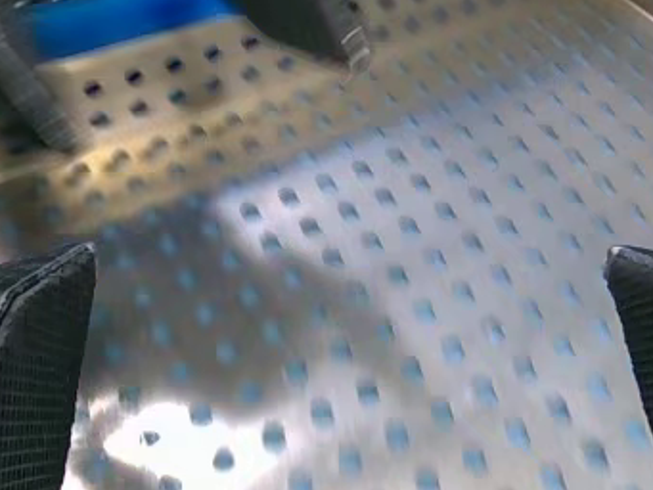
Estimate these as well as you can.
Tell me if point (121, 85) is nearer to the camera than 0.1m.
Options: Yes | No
No
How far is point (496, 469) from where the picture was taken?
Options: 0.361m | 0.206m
0.206m
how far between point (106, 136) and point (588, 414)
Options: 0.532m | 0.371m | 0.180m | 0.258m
0.180m
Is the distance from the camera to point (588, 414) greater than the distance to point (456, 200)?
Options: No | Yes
No
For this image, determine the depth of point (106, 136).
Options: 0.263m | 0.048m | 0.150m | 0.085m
0.263m
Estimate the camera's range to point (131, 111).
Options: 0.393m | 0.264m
0.264m
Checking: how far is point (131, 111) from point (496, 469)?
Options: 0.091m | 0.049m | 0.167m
0.167m
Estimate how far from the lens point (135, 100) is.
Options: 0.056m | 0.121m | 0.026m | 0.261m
0.261m
